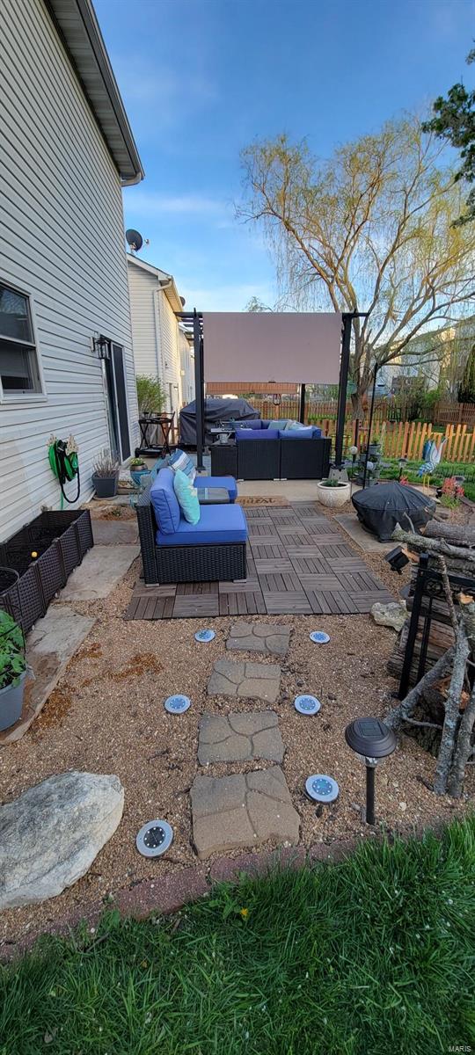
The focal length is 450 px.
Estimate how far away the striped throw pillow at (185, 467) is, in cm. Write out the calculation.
Opposite edges: (170, 456), (196, 473)
Actual size: about 33.3 cm
Apparent size = sqrt((196 - 170)^2 + (473 - 456)^2) = 31 px
Depth = focal length * actual size / apparent size = 450 * 33.3 / 31 = 483.4 cm
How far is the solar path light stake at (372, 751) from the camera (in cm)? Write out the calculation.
Opposite edges: (348, 724), (374, 825)
Actual size: about 34.0 cm
Apparent size = sqrt((374 - 348)^2 + (825 - 724)^2) = 104 px
Depth = focal length * actual size / apparent size = 450 * 34.0 / 104 = 147.1 cm
